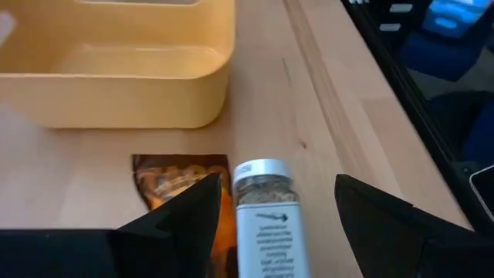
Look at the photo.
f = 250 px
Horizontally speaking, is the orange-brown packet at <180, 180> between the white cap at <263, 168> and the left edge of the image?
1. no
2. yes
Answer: 2
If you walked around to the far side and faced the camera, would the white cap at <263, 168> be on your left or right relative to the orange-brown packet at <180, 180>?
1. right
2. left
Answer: 2
